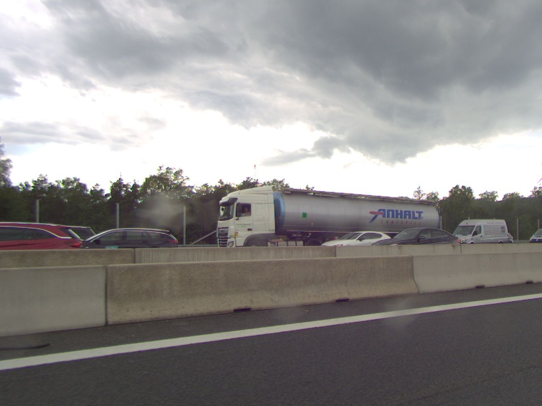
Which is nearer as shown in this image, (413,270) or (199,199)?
(413,270)

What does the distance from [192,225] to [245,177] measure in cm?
1263

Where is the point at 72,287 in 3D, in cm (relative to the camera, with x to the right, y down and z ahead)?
(-270, 112, 575)

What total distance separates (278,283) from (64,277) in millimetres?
3253

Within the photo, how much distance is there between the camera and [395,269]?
8293mm

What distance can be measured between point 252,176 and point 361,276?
64743mm

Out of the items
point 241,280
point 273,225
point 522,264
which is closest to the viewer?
point 241,280

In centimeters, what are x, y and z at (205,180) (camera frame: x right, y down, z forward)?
(-1112, -364, 7123)

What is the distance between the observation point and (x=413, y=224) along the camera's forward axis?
27314 mm

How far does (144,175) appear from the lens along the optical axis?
73660 mm

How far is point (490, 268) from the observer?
31.7 ft

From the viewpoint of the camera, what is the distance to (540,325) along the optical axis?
560 cm

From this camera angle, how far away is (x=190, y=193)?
67.0m

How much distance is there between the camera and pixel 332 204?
80.8 feet

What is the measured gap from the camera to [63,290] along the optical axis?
225 inches

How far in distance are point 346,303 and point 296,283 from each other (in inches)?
40.3

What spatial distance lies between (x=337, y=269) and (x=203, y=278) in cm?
262

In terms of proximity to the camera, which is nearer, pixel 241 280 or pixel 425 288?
pixel 241 280

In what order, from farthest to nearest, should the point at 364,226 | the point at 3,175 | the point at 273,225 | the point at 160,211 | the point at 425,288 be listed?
the point at 160,211 > the point at 3,175 > the point at 364,226 > the point at 273,225 > the point at 425,288

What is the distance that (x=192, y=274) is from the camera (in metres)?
6.52

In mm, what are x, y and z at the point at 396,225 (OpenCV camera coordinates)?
(8536, 1432, 26857)

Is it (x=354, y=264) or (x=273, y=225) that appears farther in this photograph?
(x=273, y=225)

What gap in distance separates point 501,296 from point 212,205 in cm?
6335
